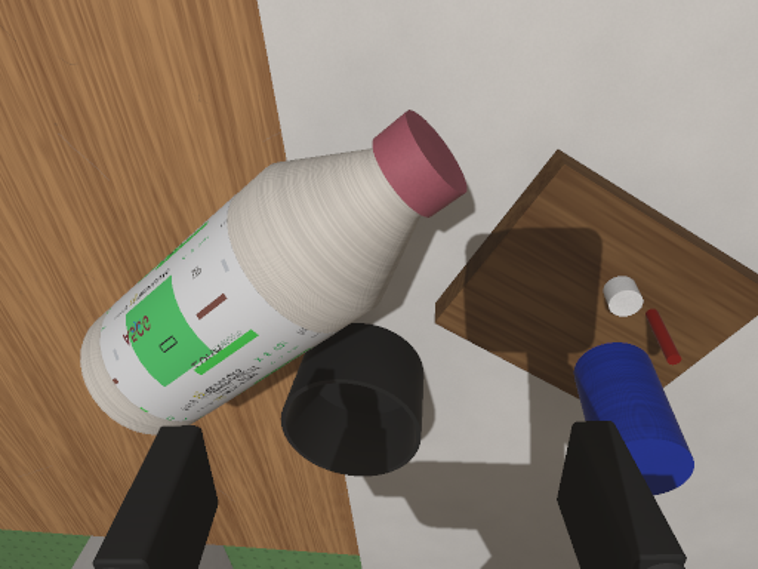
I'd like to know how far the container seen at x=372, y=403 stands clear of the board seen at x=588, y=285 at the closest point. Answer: 2.4 centimeters
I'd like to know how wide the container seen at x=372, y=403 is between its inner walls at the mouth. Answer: 5.6 centimeters
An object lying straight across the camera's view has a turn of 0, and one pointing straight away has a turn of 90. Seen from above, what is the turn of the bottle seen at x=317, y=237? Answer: 41°
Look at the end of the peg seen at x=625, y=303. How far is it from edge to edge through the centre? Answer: 1.1 centimeters
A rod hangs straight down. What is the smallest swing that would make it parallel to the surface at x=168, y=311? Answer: 52°
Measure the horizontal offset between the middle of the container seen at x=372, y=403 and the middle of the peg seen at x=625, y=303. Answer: 11.8 centimeters
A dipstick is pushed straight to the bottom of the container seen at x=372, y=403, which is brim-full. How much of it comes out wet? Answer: 3.4 centimeters
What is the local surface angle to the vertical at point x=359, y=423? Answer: 2°
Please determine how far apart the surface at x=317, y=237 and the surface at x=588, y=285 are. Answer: 10.4 centimeters
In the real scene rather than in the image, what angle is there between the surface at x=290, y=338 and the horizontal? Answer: 28°
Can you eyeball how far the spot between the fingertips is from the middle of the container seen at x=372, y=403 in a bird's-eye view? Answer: 7.8 centimeters
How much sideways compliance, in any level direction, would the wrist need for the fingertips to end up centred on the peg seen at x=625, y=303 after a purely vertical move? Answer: 7.6 centimeters
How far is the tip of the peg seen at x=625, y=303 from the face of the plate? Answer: 0.9 centimeters
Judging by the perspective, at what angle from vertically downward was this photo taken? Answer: 35°
